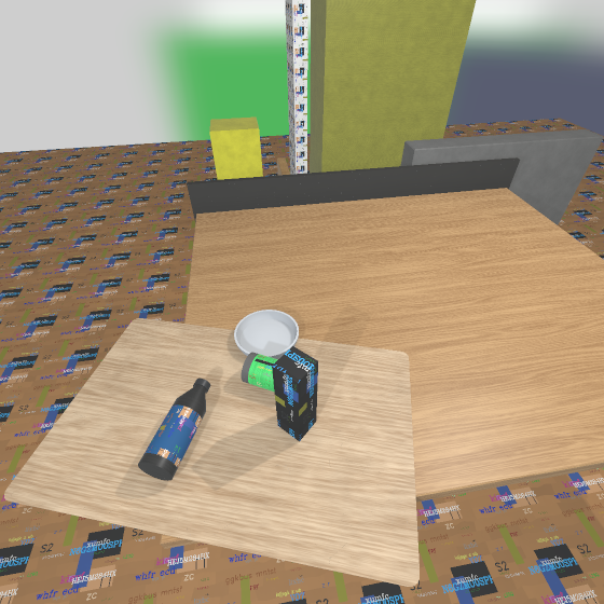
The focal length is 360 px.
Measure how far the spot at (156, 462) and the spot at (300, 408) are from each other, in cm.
23.4 cm.
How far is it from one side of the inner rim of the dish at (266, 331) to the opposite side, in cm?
13.4 cm.
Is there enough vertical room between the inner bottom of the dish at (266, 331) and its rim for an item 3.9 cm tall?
Nope.
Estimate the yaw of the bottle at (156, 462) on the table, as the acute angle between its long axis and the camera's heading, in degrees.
15 degrees.
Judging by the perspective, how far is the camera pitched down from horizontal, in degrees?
42 degrees.
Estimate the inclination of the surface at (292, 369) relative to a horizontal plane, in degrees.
0 degrees.
